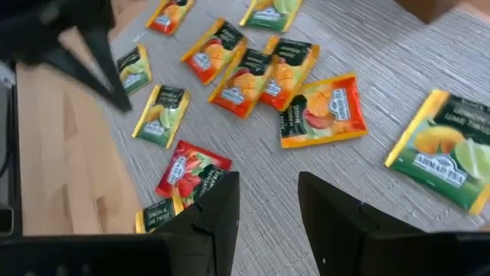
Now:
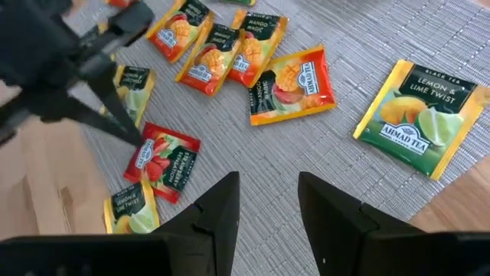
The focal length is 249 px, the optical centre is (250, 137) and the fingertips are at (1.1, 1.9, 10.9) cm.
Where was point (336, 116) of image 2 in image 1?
[367, 143]
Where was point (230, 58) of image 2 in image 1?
[263, 82]
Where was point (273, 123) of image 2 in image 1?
[304, 147]
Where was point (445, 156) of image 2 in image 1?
[485, 189]
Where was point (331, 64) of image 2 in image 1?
[362, 91]
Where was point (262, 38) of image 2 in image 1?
[294, 64]
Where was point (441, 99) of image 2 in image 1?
[479, 130]
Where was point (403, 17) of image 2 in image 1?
[438, 47]
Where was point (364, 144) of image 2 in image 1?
[396, 173]
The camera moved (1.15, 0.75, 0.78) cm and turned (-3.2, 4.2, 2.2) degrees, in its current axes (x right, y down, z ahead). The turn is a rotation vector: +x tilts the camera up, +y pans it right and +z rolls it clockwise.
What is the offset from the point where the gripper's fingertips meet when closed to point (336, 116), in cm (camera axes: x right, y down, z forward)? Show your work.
In image 1: (367, 143)
Lens distortion: small
With the camera's turn undone = (367, 143) rotated by (3.2, -4.2, -2.2) degrees = (345, 125)
Parallax in x = 345 - 336 = 9 px, too small to triangulate
Depth by eye ≈ 21.2 cm
Right of the camera = (x - centre x) × depth / focal length = (336 - 250) × 21.2 / 249 = 7.3 cm
Down from the camera = (y - centre y) × depth / focal length = (116 - 137) × 21.2 / 249 = -1.8 cm
Offset = (right, down, depth) - fingertips = (7.3, -1.8, 21.2) - (1.1, 1.9, 10.9) = (6.2, -3.7, 10.3) cm
Would closing now pinch that exact spot? no
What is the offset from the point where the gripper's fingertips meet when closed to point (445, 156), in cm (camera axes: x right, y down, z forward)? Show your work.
In image 1: (485, 189)
Lens distortion: small
With the camera's turn undone = (485, 189) rotated by (3.2, -4.2, -2.2) degrees = (452, 164)
Parallax in y = 164 - 156 = 8 px, too small to triangulate
Depth by eye ≈ 17.8 cm
Right of the camera ≈ 14.2 cm
Down from the camera ≈ 1.3 cm
Offset = (right, down, depth) - fingertips = (14.2, 1.3, 17.8) - (1.1, 1.9, 10.9) = (13.1, -0.6, 6.9) cm
Would closing now pinch that exact spot? no
